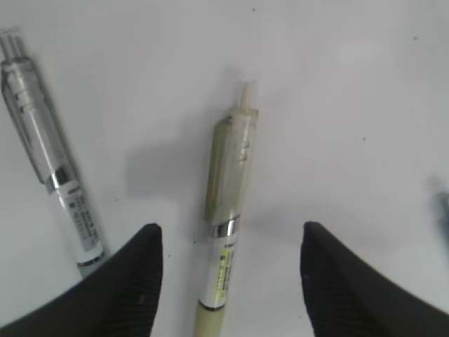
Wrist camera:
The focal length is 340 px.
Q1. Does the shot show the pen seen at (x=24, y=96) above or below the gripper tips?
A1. above

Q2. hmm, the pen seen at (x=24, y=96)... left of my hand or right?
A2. left

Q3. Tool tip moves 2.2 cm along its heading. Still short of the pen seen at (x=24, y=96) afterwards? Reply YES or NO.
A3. YES

